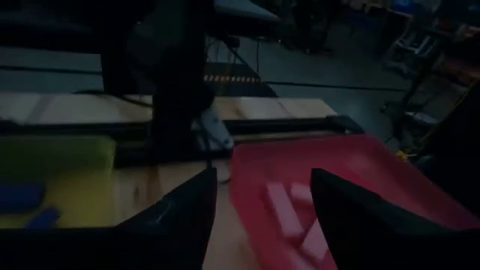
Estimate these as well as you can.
<question>With x increasing rightward, is the step dx from the red tray at (352, 156) to the image centre positive?</question>
<answer>no</answer>
<question>If horizontal pixel positions are counted from the image's right edge, is the pink block at (289, 221)'s value smaller or larger than the gripper's?</question>
<answer>smaller</answer>
<question>Suppose the image were accidentally flipped left-to-right. On which side of centre would the red tray at (352, 156) then be, left or right?</question>
<answer>left</answer>
